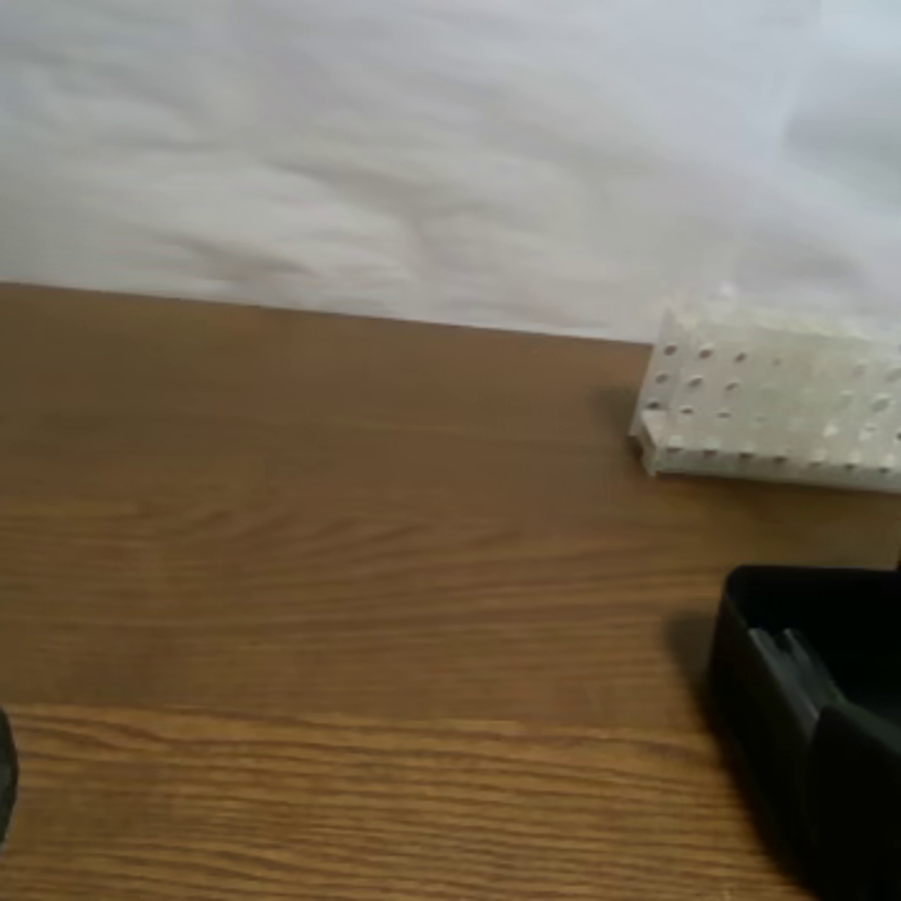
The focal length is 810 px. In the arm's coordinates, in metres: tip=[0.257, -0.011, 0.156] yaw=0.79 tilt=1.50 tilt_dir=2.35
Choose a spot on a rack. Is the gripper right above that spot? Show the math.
Rack: pixel (782, 399)
Where the gripper would land: below the image
Offset right in the image ≈ 0.219 m
Offset up in the image ≈ 0.356 m
Image right, in the arm's axes = (cos(yaw), sin(yaw)) = (cos(0.79), sin(0.79)) = (0.704, 0.710)
Image up, in the arm's axes = (-sin(yaw), cos(yaw)) = (-0.710, 0.704)
Move = offset right × image right + offset up × image up = 0.219 × (0.704, 0.710) + 0.356 × (-0.710, 0.704) = (-0.099, 0.406) m
Goal = tip + move = (0.257, -0.011) + (-0.099, 0.406) = (0.158, 0.395) m
Distance to move = √((-0.099)² + 0.406²) = 0.418 m
Lined up (within 0.02 m)? 0.418 ≥ 0.02, so no
